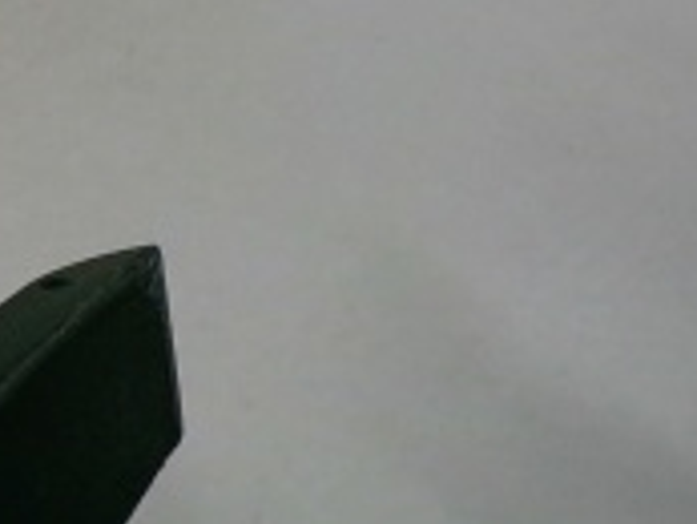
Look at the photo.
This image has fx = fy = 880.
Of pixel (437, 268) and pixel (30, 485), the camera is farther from pixel (437, 268).
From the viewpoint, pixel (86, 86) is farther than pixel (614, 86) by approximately 3.0 centimetres.
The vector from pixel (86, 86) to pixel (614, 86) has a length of 10.9 centimetres.
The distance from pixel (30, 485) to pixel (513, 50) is 13.0 centimetres.
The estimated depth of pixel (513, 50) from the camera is 17.3 centimetres.
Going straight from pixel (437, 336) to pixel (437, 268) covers 1.3 centimetres.
